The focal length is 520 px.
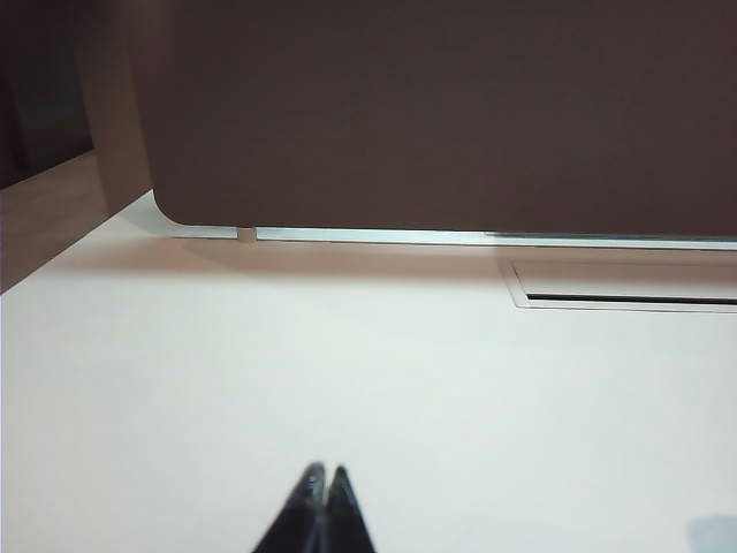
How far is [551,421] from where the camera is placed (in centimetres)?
35.7

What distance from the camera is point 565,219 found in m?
0.608

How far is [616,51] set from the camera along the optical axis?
51.4cm

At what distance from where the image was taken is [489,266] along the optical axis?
58.7 centimetres

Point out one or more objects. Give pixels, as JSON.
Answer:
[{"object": "slotted cable port", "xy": [628, 289]}]

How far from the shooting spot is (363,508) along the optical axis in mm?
292

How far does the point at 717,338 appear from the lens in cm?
45.6

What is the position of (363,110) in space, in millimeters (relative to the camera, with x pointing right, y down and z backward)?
(-16, -178, -553)

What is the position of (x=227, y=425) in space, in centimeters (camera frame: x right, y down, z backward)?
(-10.1, 9.9, -35.2)

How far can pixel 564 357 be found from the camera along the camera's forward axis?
42.6cm

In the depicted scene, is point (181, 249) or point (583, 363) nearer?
point (583, 363)

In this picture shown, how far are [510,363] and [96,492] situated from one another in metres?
0.297

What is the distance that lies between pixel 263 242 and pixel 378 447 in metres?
0.377

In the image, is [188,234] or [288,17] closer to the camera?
[288,17]

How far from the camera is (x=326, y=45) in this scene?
0.523 m

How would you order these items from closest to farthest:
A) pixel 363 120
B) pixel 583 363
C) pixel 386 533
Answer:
pixel 386 533
pixel 583 363
pixel 363 120

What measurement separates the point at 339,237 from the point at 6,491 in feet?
1.400

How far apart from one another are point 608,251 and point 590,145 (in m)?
0.135
